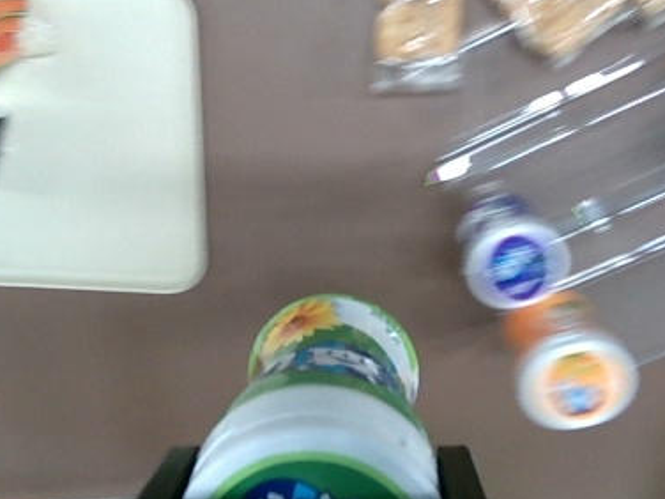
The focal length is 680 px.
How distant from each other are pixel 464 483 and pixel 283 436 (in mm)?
35

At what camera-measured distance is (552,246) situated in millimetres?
411

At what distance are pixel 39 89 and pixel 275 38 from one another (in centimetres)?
20.3

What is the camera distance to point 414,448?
13.3 cm

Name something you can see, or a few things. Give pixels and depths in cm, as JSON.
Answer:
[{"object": "orange-lidded jar", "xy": [572, 383], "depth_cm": 36.7}, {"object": "tray", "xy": [94, 184], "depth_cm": 59.7}]

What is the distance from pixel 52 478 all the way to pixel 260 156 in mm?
400

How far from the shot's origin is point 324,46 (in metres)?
0.547

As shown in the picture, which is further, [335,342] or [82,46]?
[82,46]

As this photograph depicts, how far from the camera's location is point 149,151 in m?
0.584

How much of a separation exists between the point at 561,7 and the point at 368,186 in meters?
0.206

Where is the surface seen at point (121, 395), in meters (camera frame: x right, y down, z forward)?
(-0.202, 0.140, 0.664)

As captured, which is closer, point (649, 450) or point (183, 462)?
point (183, 462)

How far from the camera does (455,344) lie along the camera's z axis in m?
0.617

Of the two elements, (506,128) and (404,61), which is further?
(506,128)

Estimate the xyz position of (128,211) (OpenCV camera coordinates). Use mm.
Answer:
(-177, -33, 602)

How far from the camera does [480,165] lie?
0.563 meters

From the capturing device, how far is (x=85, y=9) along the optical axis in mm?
553

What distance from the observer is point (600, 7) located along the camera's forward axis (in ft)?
1.558
